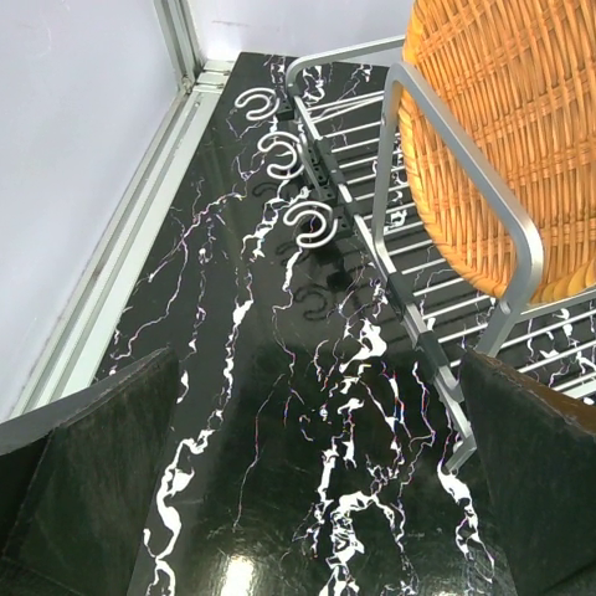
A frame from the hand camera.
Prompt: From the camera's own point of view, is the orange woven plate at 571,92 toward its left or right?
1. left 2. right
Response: 2

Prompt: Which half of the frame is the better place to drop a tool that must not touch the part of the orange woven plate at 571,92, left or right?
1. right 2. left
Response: 2

